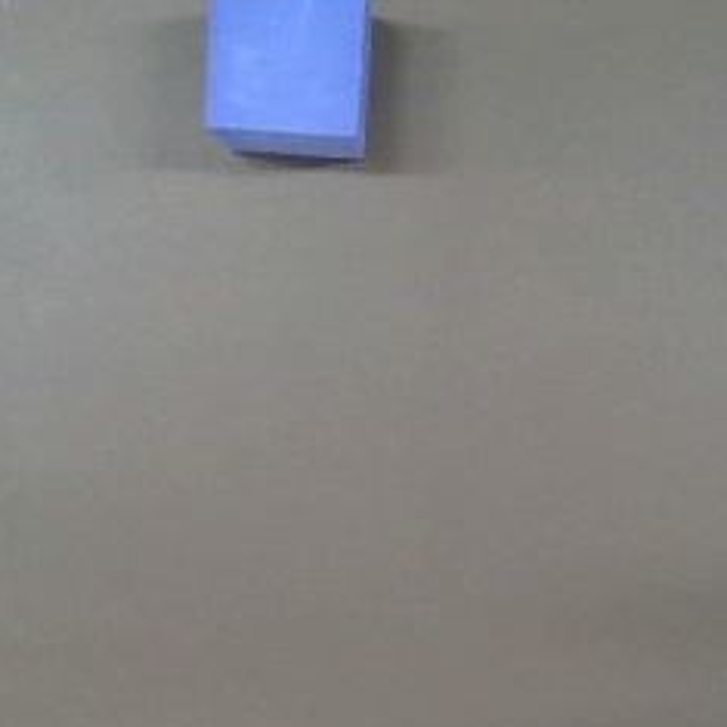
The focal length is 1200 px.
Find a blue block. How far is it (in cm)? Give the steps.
Location: (289, 32)
Edge pixels: (207, 60), (368, 67)
Size in the image = √((368 − 207)² + (67 − 60)²) = 161 px
Real size ≈ 6.2 cm
Depth = focal length × real size ÷ size in the image = 1200 × 6.2 ÷ 161 = 46.2 cm
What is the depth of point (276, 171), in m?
0.521
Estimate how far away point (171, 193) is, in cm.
52.5
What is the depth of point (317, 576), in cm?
55.0
